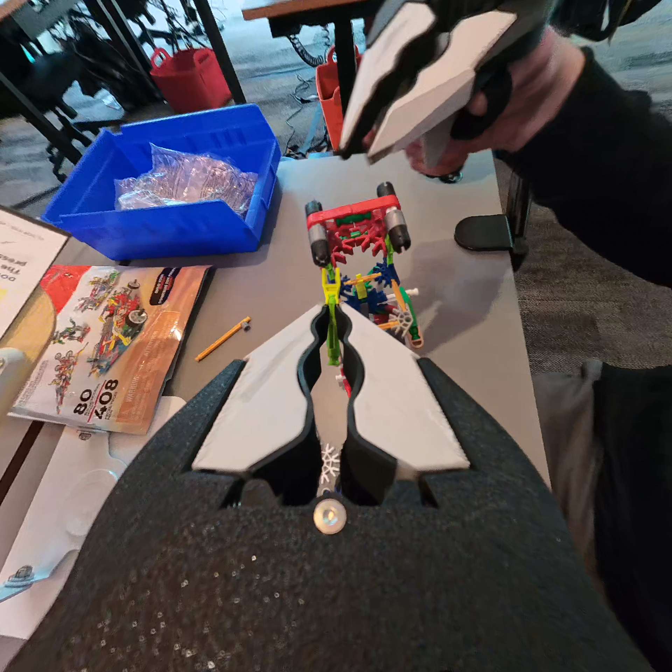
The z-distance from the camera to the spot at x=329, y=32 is 232.0cm.
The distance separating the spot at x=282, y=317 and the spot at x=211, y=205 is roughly 16.0cm.
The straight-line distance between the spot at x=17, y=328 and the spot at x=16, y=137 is 402.6cm.
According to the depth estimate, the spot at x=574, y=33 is 120.1cm from the camera.
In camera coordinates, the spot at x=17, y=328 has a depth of 21.0cm.
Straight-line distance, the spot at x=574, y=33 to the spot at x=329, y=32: 196.2cm.
